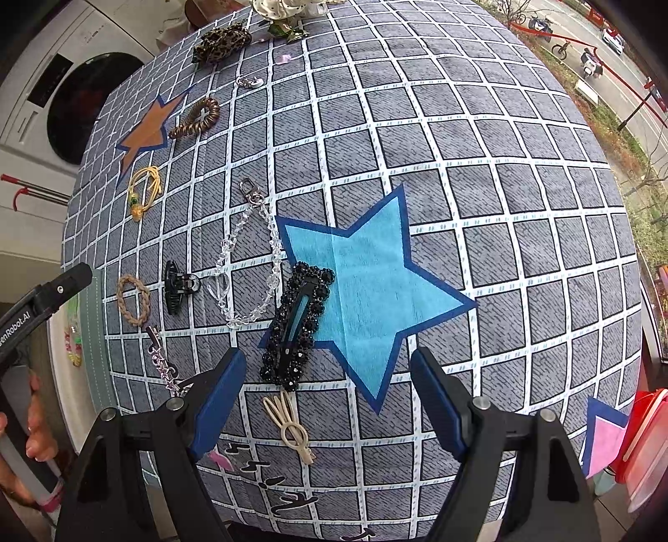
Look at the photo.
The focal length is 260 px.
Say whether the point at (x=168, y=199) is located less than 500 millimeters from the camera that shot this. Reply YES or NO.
YES

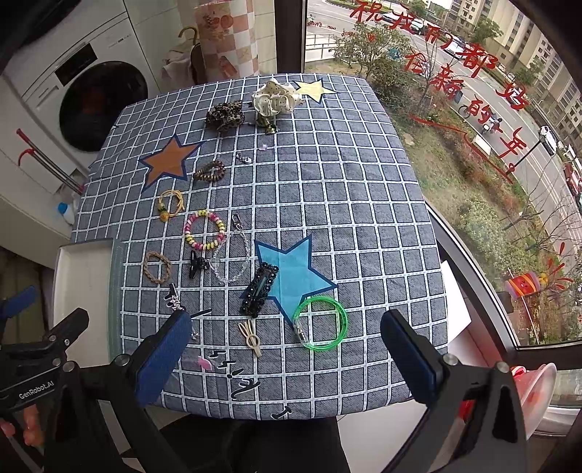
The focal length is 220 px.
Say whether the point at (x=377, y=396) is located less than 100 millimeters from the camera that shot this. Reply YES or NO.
NO

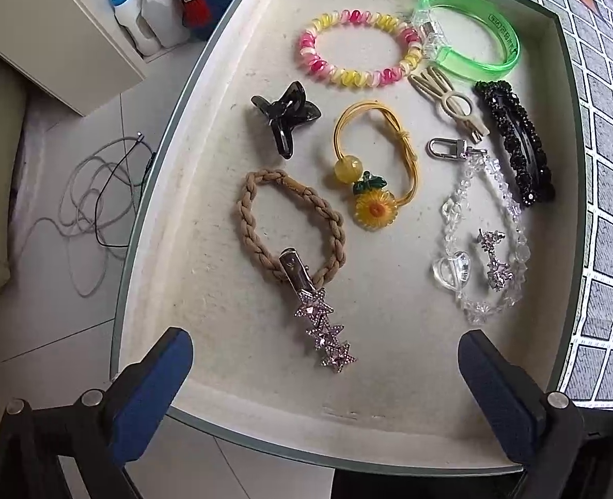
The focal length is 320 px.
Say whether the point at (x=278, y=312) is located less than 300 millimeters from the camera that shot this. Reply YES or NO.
YES

